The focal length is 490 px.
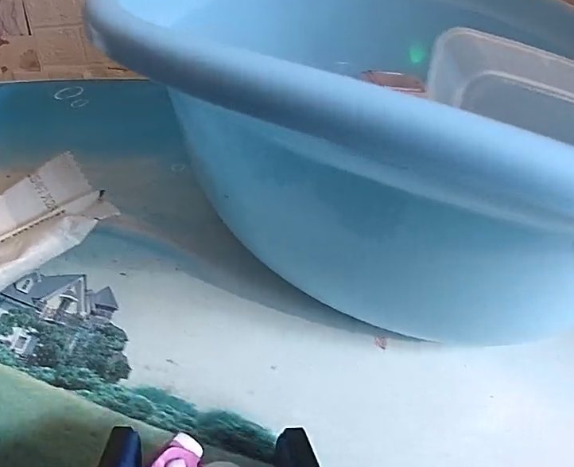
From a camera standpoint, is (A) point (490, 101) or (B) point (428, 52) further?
(B) point (428, 52)

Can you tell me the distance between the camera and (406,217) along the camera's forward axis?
102 millimetres

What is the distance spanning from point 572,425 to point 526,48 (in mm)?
119

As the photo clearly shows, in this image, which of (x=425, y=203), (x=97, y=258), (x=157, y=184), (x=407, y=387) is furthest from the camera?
(x=157, y=184)

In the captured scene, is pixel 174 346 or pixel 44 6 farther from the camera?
pixel 44 6

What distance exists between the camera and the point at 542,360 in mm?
156

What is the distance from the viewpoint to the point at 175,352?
0.145 m

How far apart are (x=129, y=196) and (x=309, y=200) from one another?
0.382 feet

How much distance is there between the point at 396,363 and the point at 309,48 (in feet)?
0.587

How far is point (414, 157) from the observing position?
7.0 centimetres

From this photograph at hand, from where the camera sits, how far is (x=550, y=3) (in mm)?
223

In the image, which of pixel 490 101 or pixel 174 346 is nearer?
pixel 490 101

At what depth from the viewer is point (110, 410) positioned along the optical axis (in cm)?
12.8

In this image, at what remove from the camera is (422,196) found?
9.4 cm

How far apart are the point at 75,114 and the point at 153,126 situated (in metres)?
0.056

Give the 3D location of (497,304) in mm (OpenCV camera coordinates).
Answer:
(57, 17, 122)

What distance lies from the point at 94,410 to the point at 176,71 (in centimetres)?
9.9

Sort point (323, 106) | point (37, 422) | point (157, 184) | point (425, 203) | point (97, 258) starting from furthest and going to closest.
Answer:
point (157, 184) → point (97, 258) → point (37, 422) → point (425, 203) → point (323, 106)

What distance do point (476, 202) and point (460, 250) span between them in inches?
0.83

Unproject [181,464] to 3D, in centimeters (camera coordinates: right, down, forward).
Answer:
(-2.4, 5.3, 10.2)

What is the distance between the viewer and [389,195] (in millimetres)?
99

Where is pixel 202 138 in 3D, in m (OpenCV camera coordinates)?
(-0.023, -0.027, 0.134)

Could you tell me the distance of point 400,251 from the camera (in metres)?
0.113
